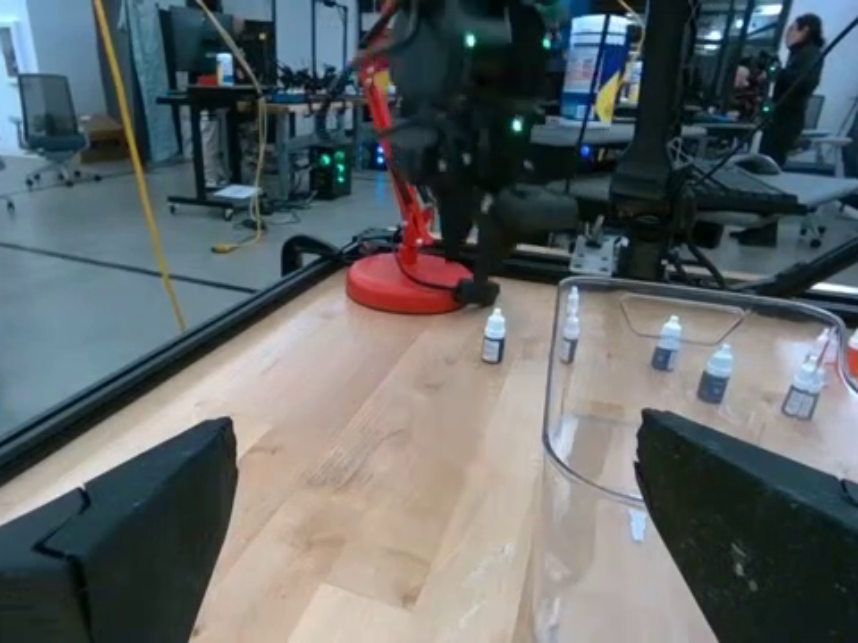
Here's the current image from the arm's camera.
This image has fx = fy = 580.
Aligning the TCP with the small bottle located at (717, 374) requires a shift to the right.
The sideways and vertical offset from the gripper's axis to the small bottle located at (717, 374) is 0.258 m to the right and 0.135 m down.
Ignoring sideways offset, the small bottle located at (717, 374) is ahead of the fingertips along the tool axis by 0.321 m.
